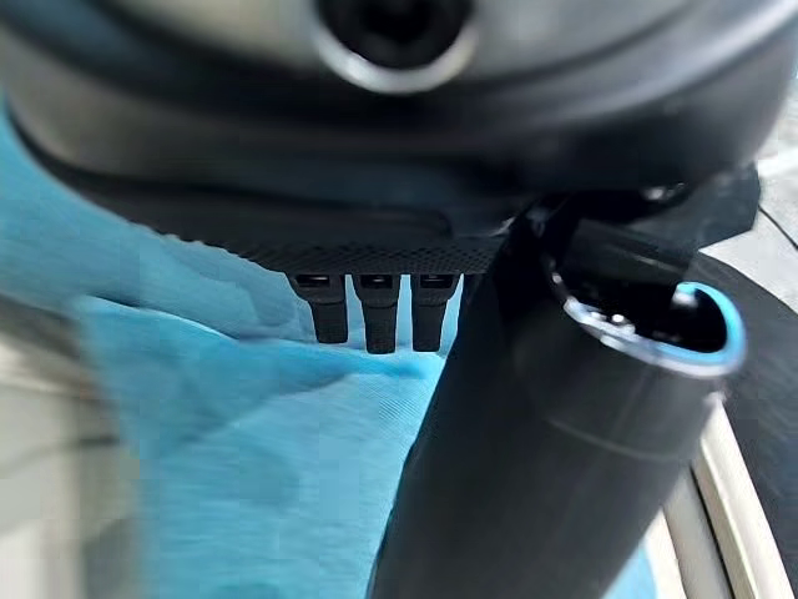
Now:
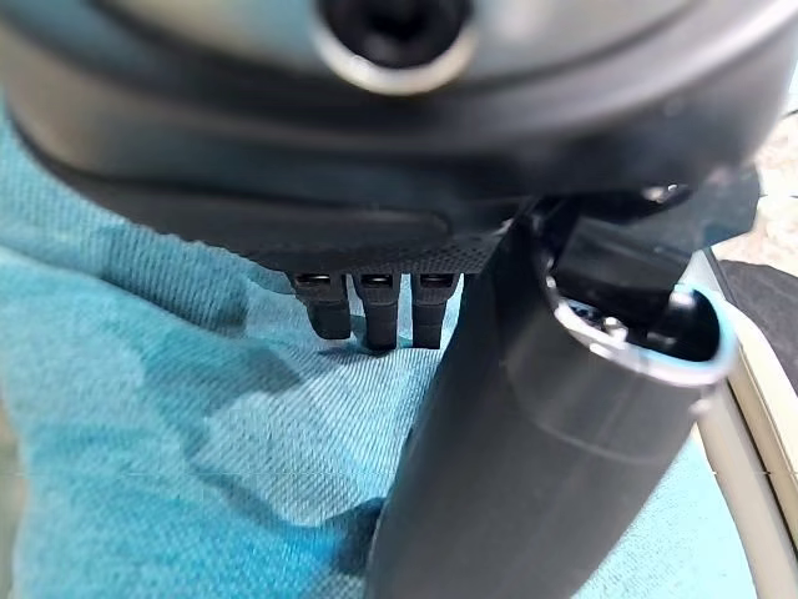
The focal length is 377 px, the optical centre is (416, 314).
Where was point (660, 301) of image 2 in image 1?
on the gripper
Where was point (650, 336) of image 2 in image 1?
on the gripper
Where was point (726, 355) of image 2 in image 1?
on the gripper
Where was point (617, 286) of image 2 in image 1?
on the gripper
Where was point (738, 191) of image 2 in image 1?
on the gripper
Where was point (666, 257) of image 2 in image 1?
on the gripper
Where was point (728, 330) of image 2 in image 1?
on the gripper
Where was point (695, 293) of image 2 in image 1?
on the gripper
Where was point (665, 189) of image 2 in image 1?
on the gripper
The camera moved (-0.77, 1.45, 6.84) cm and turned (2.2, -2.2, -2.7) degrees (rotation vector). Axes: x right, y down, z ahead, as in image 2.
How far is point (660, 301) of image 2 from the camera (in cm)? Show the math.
In image 1: it moves with the camera, so can't triangulate
Depth by eye: about 7.0 cm
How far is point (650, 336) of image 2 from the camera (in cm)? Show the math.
In image 1: it moves with the camera, so can't triangulate
Depth by eye: about 7.2 cm
